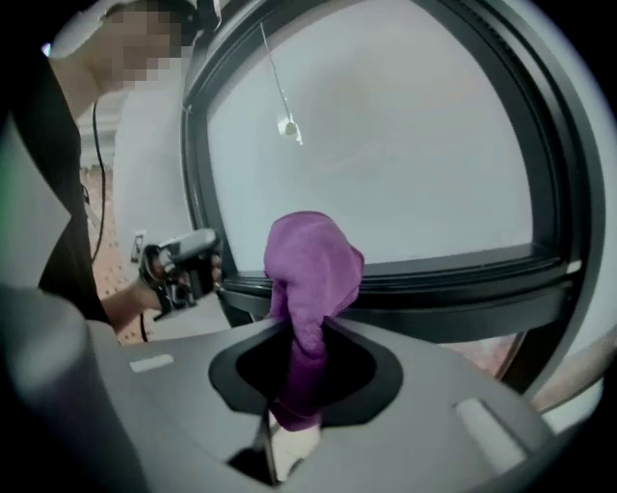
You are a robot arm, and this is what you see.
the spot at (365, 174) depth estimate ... 23.4 cm.
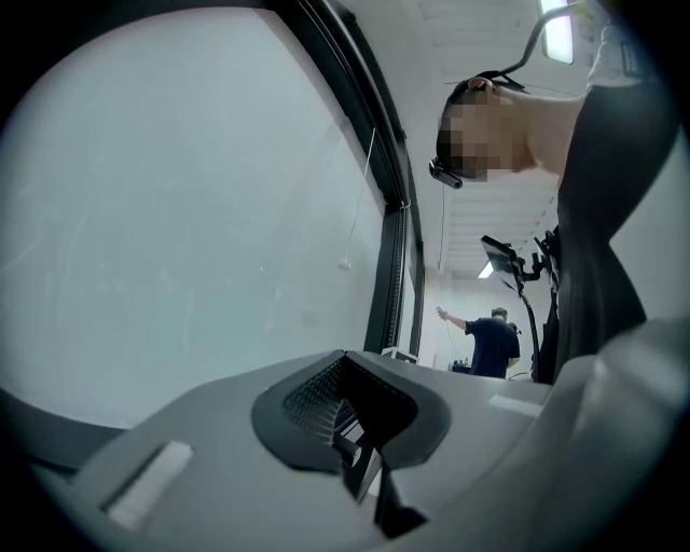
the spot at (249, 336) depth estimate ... 18.6 cm.
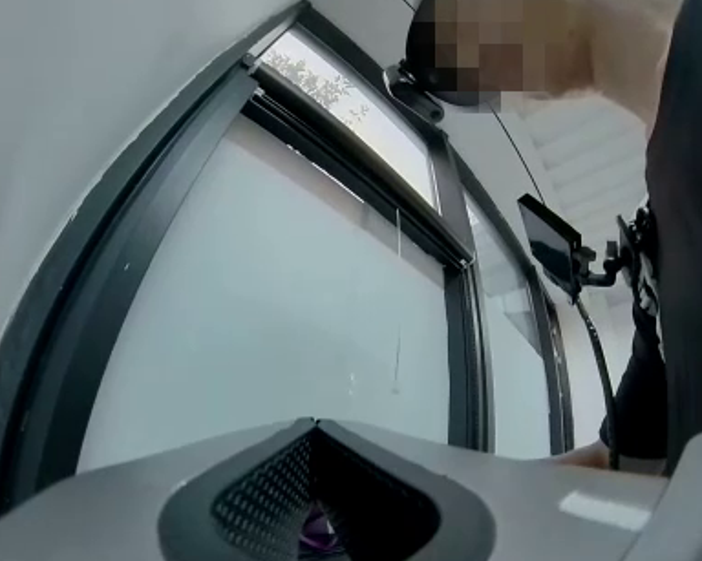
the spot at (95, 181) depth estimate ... 22.2 cm.
